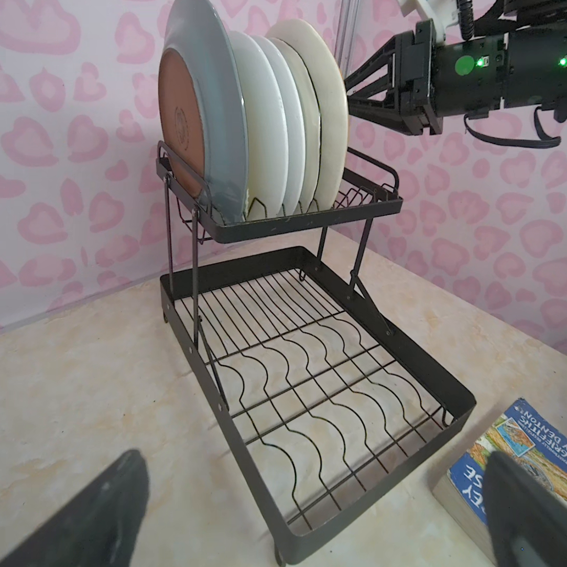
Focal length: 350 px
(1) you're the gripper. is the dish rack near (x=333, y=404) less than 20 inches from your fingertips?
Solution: Yep
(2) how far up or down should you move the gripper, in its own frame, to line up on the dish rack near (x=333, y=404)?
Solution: 10.7 inches down
